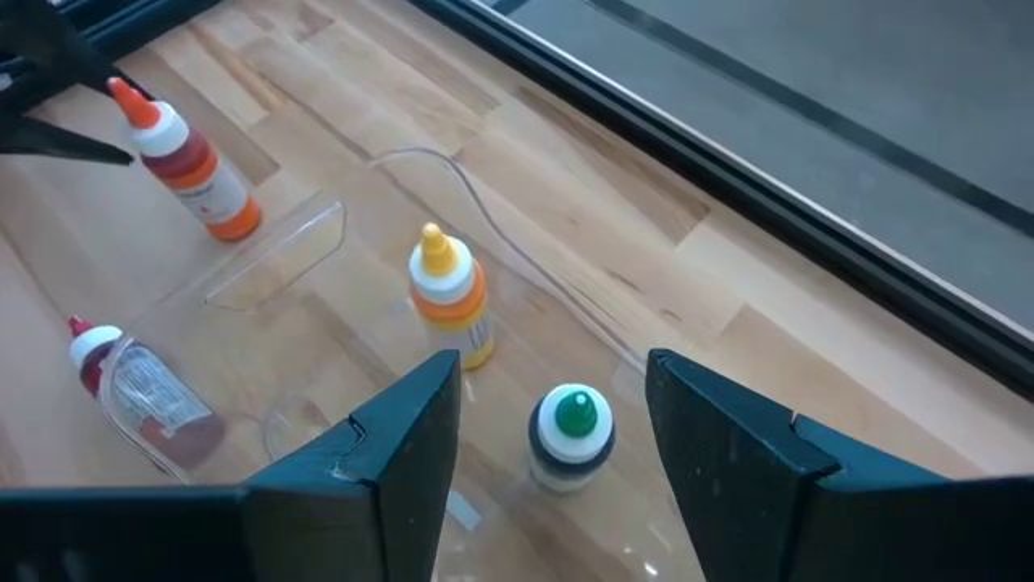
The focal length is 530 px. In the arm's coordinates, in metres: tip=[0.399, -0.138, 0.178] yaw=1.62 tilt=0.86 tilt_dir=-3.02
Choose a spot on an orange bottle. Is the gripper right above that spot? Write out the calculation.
Orange bottle: pixel (181, 159)
Spot straight below the gripper: (567, 468)
Offset right in the picture ≈ -0.201 m
Offset up in the picture ≈ 0.162 m
Picture right, in the arm's axes = (cos(yaw), sin(yaw)) = (cos(1.62), sin(1.62)) = (-0.049, 0.999)
Picture up, in the arm's axes = (-sin(yaw), cos(yaw)) = (-0.999, -0.049)
Move = offset right × picture right + offset up × picture up = -0.201 × (-0.049, 0.999) + 0.162 × (-0.999, -0.049) = (-0.152, -0.209) m
New position = tip + move = (0.399, -0.138) + (-0.152, -0.209) = (0.247, -0.347) m
Length of the move = √((-0.152)² + (-0.209)²) = 0.258 m
Lined up (within 0.02 m)? 0.258 ≥ 0.02, so no
